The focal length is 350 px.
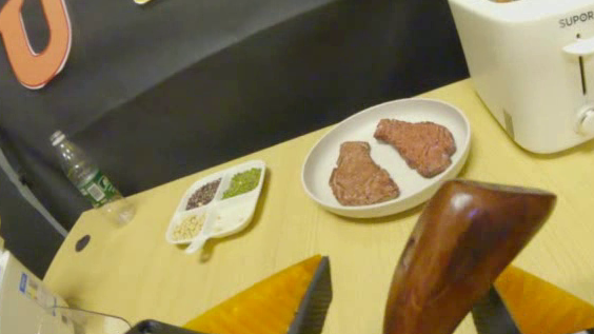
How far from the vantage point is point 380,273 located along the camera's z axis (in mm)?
264

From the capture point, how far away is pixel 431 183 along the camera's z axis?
0.29 m

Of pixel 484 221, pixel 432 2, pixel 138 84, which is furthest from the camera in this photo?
pixel 138 84

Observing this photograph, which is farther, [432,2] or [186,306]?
[432,2]

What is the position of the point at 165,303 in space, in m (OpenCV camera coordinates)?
(-0.171, 0.187, 0.358)

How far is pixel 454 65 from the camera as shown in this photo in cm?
53.0

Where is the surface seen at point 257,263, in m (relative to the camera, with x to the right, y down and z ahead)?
(-0.047, 0.116, 0.348)

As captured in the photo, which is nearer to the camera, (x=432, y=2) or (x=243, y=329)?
(x=243, y=329)

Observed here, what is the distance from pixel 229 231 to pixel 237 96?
1.054ft

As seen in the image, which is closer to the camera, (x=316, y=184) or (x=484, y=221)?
(x=484, y=221)

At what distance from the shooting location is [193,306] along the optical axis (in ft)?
1.10

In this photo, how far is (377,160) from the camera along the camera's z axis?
1.282 feet

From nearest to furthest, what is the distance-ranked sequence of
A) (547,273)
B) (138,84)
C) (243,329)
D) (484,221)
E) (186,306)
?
1. (484,221)
2. (243,329)
3. (547,273)
4. (186,306)
5. (138,84)

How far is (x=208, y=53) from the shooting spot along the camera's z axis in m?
0.58

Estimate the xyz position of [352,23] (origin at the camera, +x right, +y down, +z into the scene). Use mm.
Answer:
(83, -273, 517)

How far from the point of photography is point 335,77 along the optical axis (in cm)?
57.7

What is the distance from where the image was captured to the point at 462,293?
0.08m

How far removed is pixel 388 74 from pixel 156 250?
1.671 feet

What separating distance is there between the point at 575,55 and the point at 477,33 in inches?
4.34

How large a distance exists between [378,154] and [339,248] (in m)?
0.15

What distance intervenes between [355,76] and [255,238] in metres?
0.36

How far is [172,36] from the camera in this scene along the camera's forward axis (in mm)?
575

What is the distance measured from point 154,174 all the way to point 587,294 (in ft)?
2.61
